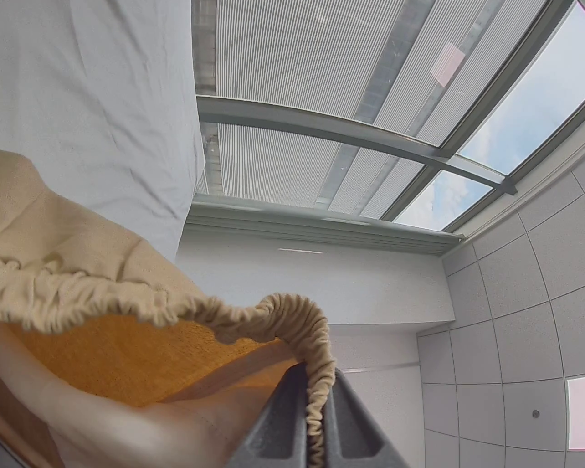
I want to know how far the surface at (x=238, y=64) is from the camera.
42.9 inches
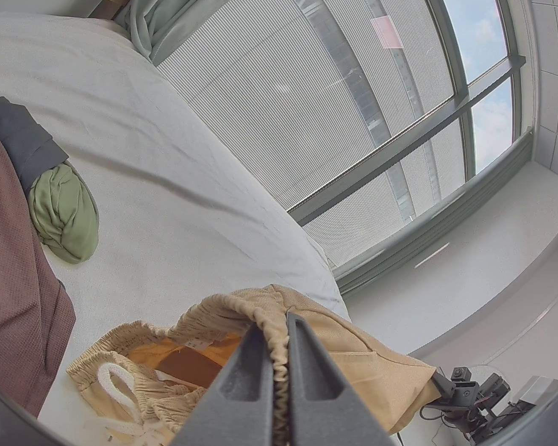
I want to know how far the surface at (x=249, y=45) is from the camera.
35.8 inches
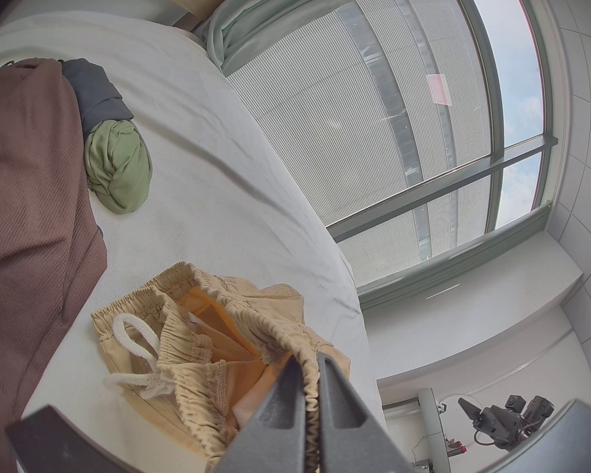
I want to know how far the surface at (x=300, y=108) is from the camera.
40.6 inches
